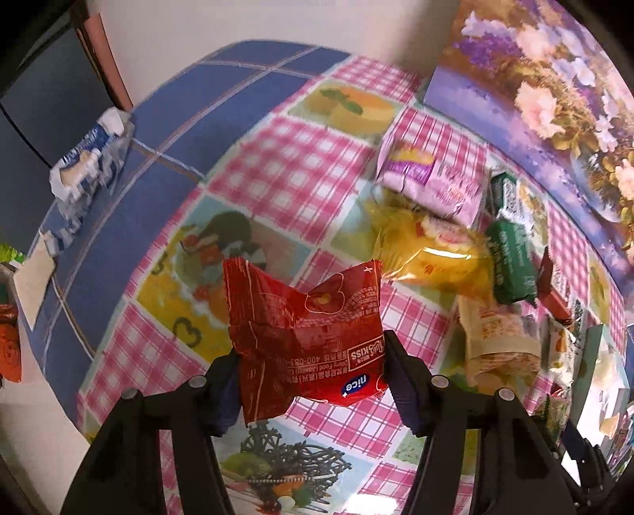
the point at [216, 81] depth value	28.1 cm
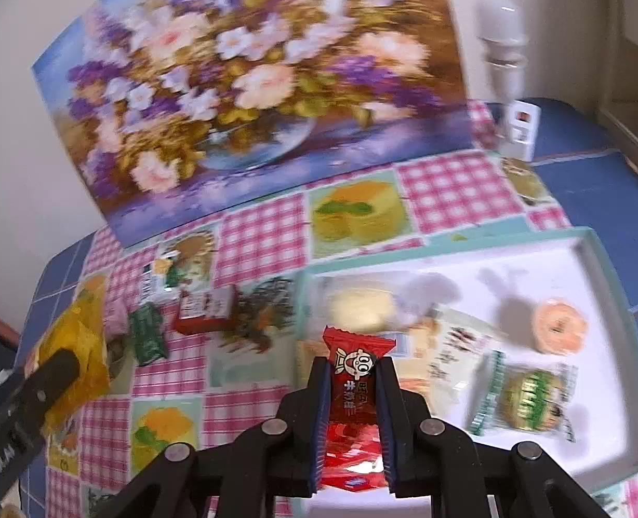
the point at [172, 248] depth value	45.7 cm
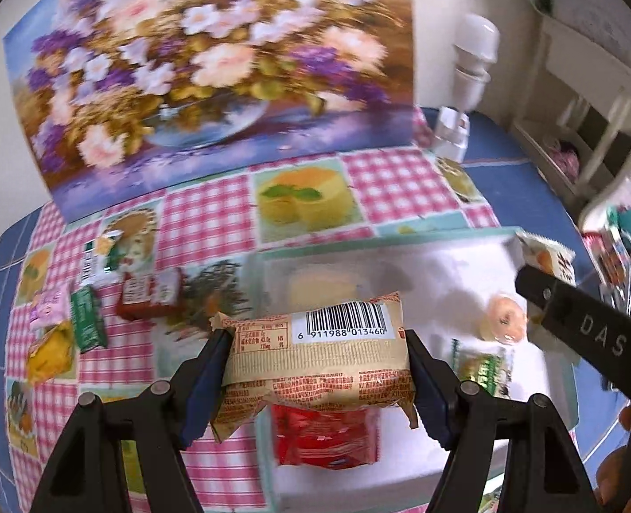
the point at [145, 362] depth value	22.3 cm
